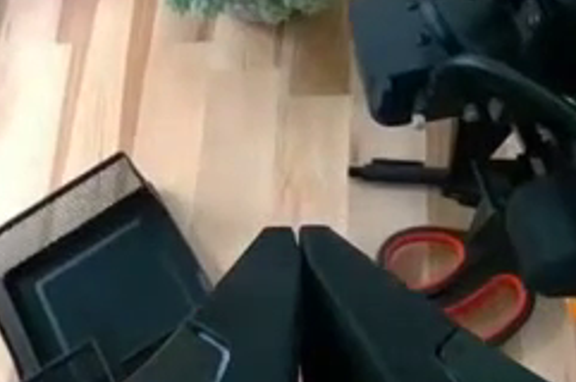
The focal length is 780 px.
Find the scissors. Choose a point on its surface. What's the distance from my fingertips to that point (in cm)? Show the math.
Where the fingertips would meet: at (311, 269), depth: about 11.0 cm
Scissors: at (469, 285), depth: about 40.0 cm
Ahead = object depth - fingertip depth = 40.0 - 11.0 = 29.0 cm
Right of the fingertips: about 10.9 cm
Down from the fingertips: about 5.9 cm
Total distance = sqrt(ahead^2 + right^2 + down^2) = sqrt(29.0^2 + 10.9^2 + 5.9^2) = 31.5 cm
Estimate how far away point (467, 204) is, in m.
0.42
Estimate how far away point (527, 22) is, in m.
0.27
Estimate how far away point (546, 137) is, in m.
0.30
